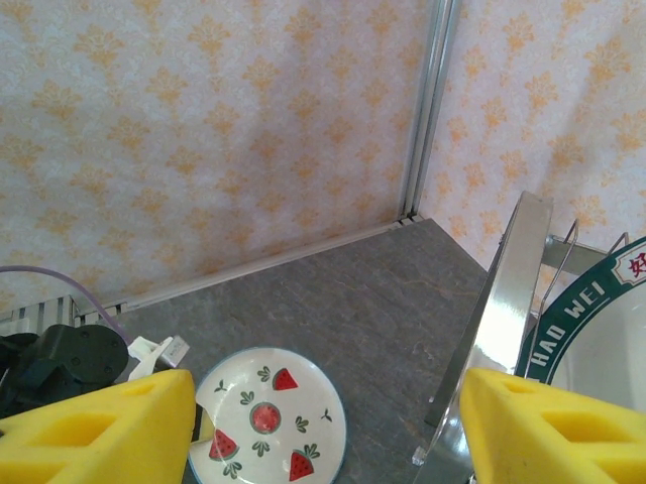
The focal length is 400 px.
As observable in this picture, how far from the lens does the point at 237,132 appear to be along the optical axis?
655mm

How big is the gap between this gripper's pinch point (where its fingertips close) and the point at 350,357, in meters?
0.55

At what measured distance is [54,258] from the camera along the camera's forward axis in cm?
65.0

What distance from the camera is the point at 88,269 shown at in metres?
0.69

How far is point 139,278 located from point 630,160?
2.622 feet

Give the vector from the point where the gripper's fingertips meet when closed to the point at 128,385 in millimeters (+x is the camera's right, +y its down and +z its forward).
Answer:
(-42, -4, -12)

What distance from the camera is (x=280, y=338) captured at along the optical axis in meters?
0.65

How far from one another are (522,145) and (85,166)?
674 mm

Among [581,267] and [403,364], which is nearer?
[581,267]

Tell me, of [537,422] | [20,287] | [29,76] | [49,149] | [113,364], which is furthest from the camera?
[20,287]

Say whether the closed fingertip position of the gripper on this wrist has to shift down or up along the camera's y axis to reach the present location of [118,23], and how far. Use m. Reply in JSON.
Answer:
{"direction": "up", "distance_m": 0.308}

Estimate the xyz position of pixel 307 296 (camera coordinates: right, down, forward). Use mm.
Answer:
(-36, 105, 715)

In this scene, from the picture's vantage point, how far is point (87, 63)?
507 mm

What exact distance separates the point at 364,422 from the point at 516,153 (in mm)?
480

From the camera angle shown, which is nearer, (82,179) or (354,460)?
(354,460)

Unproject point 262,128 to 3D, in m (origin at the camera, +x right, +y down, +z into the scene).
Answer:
(-0.109, -0.188, 0.671)

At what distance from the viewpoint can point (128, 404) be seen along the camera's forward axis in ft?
0.24

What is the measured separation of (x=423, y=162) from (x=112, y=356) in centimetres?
69.1

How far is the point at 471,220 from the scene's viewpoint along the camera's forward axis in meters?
0.78

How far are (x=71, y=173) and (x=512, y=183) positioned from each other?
2.290 ft

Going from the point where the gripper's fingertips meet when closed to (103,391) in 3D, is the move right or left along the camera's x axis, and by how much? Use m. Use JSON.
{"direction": "left", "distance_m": 0.045}

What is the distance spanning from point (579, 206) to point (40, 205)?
79.7 centimetres

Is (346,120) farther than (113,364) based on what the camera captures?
Yes

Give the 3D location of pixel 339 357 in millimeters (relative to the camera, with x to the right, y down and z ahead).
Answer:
(20, 188, 624)

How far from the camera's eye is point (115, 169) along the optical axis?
606mm

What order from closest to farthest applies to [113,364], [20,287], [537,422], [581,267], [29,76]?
[537,422]
[581,267]
[113,364]
[29,76]
[20,287]

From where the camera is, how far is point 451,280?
750 mm
